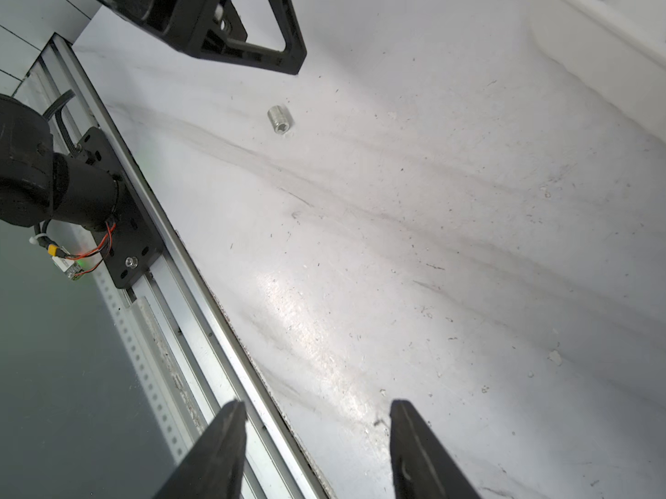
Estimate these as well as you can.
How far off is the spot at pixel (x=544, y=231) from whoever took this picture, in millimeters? about 220 millimeters
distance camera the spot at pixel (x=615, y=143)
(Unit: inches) about 8.4 inches
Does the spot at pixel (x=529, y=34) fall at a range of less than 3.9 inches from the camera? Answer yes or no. no
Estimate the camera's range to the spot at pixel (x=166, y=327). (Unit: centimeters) about 31.0 centimeters
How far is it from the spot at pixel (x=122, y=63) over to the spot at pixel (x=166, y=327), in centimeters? about 33.3 centimeters
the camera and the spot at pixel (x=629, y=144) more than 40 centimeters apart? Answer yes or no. no
